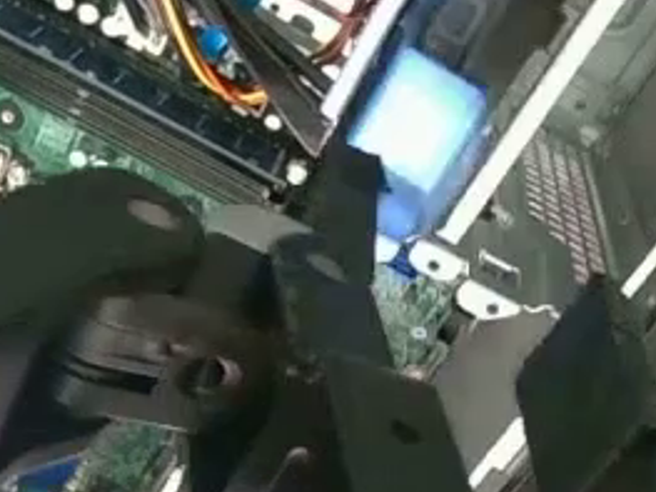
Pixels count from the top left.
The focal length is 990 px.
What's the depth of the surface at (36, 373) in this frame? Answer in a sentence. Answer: It's about 9.4 centimetres away.
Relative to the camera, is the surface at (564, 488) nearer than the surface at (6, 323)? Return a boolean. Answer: False
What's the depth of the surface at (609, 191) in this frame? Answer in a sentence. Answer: It's 32.8 centimetres away.
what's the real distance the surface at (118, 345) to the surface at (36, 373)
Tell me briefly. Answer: Straight line: 0.9 centimetres.
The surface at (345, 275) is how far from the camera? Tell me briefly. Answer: Around 11.4 centimetres.
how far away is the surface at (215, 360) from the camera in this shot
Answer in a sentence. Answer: The camera is 10.4 centimetres from the surface at (215, 360).
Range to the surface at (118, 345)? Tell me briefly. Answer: Looks like 10.0 centimetres.
